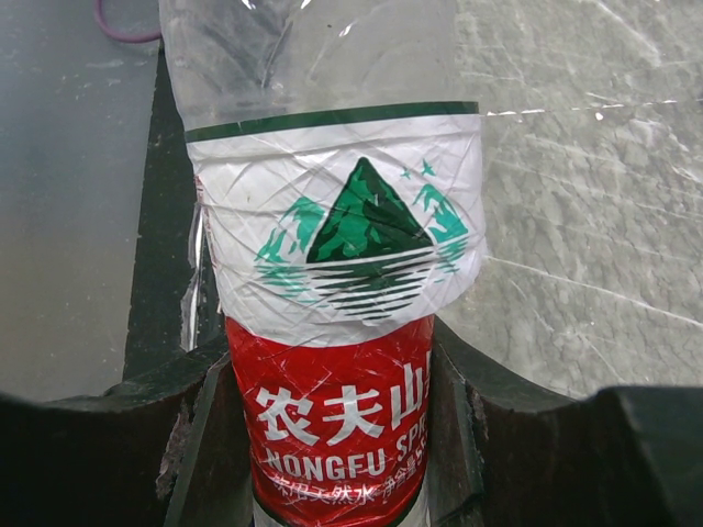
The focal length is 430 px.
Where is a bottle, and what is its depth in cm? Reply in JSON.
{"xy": [333, 139], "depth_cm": 6.6}
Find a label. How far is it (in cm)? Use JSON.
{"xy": [335, 414], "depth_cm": 8.0}
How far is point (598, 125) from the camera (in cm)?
33.8
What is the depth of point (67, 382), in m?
0.318
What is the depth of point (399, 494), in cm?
7.4
